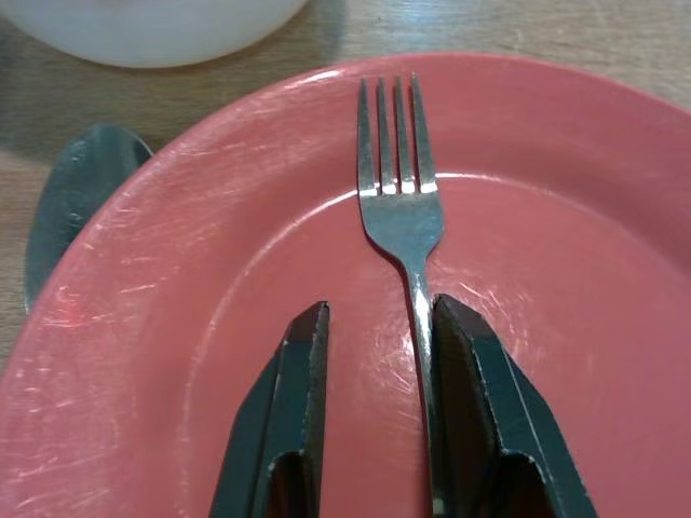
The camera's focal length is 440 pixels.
Prompt: Depth of the spoon at pixel (76, 205) from the viewer?
Response: 115 millimetres

Prompt: Tell me if the silver fork at pixel (401, 205) is beyond 200 millimetres from the camera.
Response: no

Prompt: Tell me the distance from the viewpoint to the spot at (544, 232).
Response: 119 millimetres

